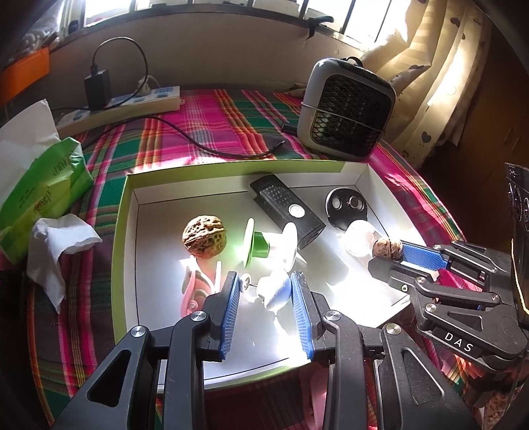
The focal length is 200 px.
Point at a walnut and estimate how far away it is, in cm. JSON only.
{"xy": [204, 239], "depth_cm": 12.4}
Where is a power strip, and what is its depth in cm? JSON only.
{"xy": [166, 99], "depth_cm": 25.1}
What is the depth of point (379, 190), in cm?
19.5
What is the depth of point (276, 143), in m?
0.25
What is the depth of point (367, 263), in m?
0.17
